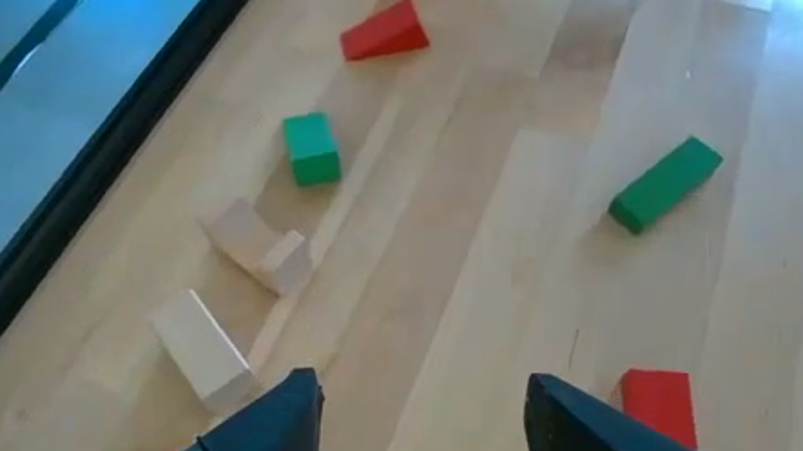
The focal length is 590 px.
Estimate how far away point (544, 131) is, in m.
0.402
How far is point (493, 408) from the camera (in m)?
0.316
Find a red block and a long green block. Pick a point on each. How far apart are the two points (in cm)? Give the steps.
Red block: at (392, 33), depth ≈ 43.6 cm
Long green block: at (678, 174), depth ≈ 36.4 cm
Offset in the image plane ≈ 21.3 cm
Depth offset = 43.6 − 36.4 = 7.2 cm
Straight-line distance = √(offset in the image plane² + depth offset²) = √(21.3² + 7.2²) = 22.5 cm
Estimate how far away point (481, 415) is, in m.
0.314
